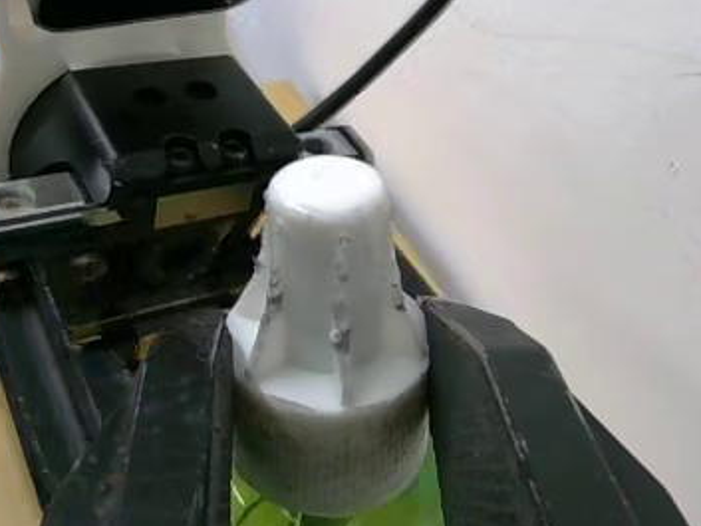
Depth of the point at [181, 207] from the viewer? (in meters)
0.138 m.
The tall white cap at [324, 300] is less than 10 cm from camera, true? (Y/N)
Y.
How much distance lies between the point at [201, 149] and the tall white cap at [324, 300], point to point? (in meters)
0.062 m.
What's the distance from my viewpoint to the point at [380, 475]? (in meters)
0.092 m.
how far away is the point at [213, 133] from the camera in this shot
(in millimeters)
140 mm.
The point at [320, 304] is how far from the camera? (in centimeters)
8.4 cm.
